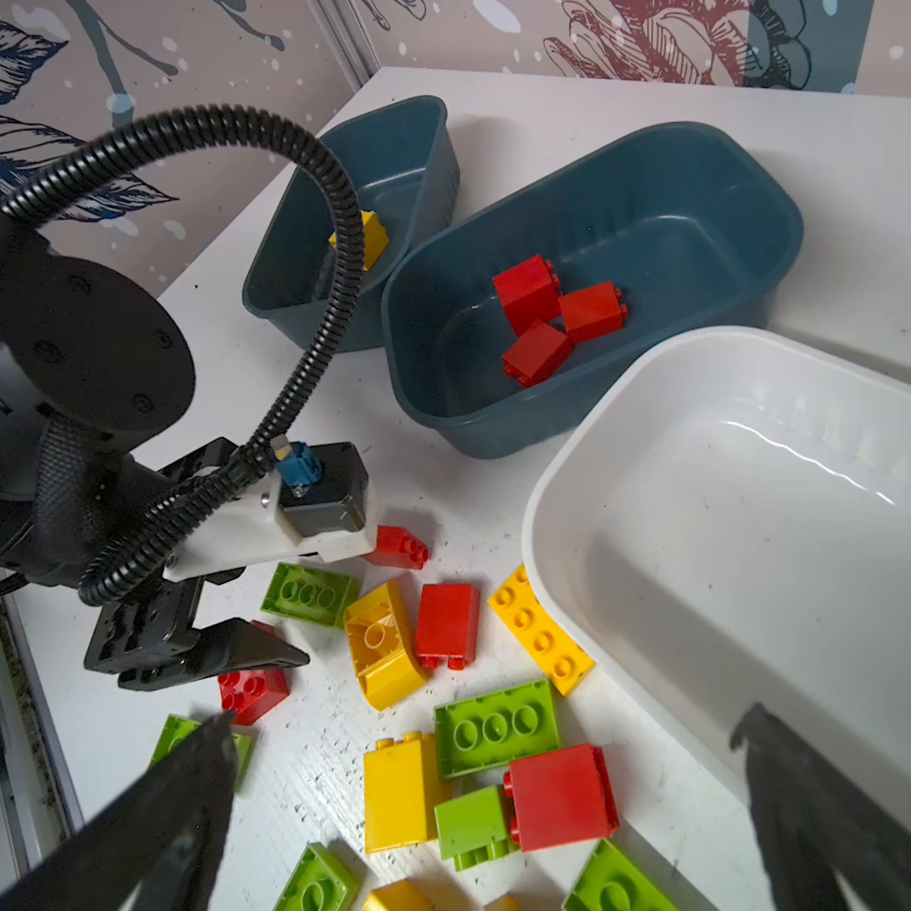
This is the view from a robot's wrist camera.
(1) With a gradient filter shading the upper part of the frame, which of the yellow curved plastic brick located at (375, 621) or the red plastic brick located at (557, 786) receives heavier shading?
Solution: the yellow curved plastic brick
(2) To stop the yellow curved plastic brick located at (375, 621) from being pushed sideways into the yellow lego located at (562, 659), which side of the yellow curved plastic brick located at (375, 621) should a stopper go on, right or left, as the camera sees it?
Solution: right
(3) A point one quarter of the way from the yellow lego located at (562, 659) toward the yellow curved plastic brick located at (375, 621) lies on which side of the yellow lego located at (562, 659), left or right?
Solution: left
